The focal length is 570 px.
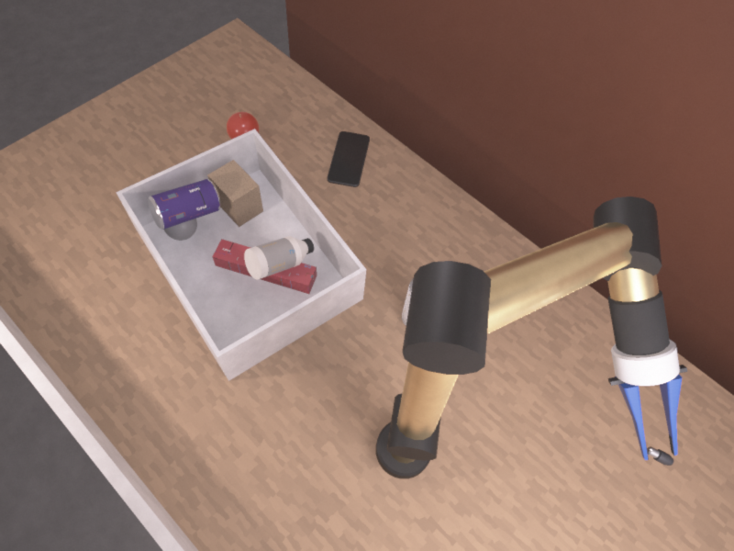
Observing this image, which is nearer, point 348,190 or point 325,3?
point 348,190

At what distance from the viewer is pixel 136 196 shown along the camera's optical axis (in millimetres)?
1107

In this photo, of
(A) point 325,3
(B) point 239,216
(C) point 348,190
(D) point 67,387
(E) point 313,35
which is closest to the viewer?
(D) point 67,387

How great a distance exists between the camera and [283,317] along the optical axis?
97.4 cm

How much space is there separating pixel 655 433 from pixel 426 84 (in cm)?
93.6

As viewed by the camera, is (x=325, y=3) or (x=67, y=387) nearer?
(x=67, y=387)

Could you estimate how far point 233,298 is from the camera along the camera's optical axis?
3.656 ft

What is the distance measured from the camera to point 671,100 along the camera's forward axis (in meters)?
0.99

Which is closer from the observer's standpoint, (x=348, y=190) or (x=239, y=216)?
(x=239, y=216)

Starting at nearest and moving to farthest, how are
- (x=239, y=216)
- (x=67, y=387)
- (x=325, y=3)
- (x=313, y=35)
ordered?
1. (x=67, y=387)
2. (x=239, y=216)
3. (x=325, y=3)
4. (x=313, y=35)

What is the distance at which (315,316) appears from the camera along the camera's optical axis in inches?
41.38

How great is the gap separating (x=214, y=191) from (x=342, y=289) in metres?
0.32

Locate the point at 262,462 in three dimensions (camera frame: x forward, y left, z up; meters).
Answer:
(0.972, 0.178, -0.319)

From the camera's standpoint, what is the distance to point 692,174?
1.05 m

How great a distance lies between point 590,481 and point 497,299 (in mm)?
635

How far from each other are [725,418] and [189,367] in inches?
39.24

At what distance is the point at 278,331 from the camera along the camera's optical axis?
1.00 metres

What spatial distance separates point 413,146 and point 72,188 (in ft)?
2.90

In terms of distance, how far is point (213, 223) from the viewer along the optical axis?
3.925 ft

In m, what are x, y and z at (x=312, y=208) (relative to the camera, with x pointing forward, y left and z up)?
(1.089, 0.105, 0.129)

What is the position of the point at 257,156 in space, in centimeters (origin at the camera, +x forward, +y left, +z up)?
(123.4, 23.8, 25.8)

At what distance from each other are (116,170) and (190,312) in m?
0.48

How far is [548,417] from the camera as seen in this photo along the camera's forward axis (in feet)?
3.40
